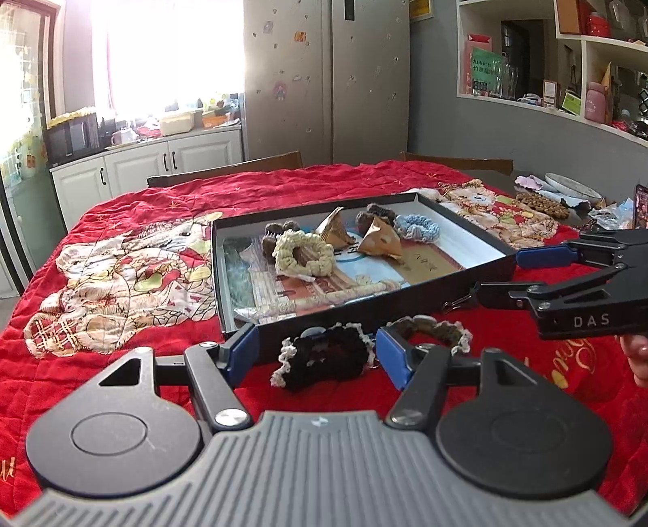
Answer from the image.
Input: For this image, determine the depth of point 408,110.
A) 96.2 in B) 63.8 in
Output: B
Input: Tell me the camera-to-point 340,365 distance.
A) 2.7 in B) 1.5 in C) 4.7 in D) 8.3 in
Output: D
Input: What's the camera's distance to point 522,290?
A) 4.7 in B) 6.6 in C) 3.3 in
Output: B
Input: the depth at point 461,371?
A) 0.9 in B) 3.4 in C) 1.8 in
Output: B
